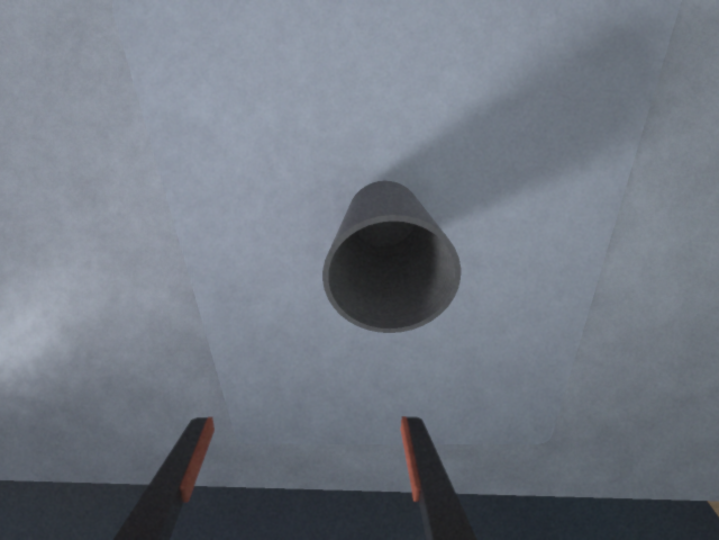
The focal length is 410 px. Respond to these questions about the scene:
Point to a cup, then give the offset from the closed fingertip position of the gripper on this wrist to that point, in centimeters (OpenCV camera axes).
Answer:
(390, 262), offset (3.7, -5.5, 13.8)

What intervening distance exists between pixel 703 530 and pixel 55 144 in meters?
0.881

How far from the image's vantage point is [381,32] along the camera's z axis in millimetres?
225

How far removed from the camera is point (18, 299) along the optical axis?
318 mm

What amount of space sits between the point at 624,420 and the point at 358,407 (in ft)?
0.780

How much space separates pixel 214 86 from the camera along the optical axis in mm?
238

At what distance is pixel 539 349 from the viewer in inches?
13.28

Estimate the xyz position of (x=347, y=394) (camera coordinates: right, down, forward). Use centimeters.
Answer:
(-1.2, 11.1, 36.6)

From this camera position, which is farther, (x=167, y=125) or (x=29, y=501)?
(x=29, y=501)

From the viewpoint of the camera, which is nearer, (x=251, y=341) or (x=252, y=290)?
(x=252, y=290)

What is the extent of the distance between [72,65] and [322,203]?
16.8cm

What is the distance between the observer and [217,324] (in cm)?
32.7

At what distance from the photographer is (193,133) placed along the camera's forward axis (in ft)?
0.826

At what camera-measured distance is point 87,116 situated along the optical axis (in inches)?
9.74

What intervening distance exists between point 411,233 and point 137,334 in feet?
0.792

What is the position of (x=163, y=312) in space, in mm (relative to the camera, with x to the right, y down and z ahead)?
(-159, 34, 323)

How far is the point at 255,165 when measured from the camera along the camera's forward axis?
0.262m
